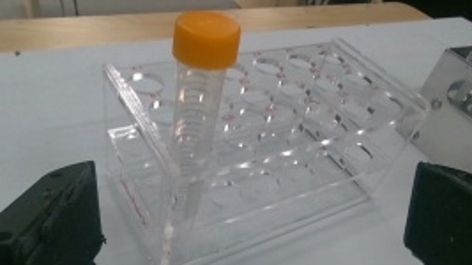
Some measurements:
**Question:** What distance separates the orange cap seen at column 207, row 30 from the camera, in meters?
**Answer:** around 0.114 meters

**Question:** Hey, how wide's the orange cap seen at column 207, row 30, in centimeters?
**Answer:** around 1.9 centimeters

